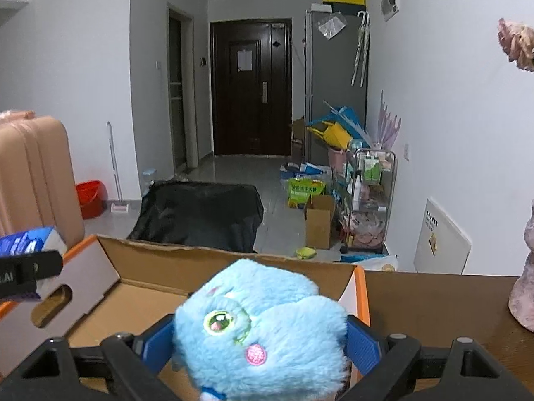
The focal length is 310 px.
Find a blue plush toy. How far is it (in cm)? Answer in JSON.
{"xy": [259, 337], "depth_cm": 11.6}
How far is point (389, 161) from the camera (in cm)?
163.7
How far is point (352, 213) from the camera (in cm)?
186.5
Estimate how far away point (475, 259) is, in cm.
79.6
